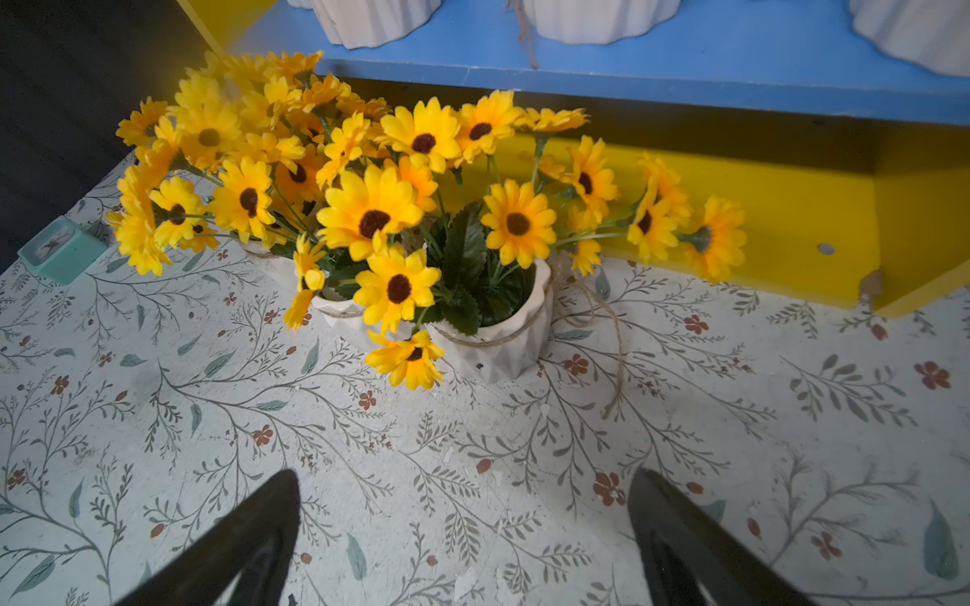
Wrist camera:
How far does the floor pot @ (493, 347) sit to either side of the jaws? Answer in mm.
Right 12 millimeters.

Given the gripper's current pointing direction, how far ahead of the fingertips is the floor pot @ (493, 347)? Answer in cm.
10.6 centimeters.

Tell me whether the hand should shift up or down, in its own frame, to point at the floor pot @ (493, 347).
Down.

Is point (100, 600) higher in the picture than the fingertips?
No.

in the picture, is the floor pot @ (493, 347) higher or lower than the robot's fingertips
Higher.

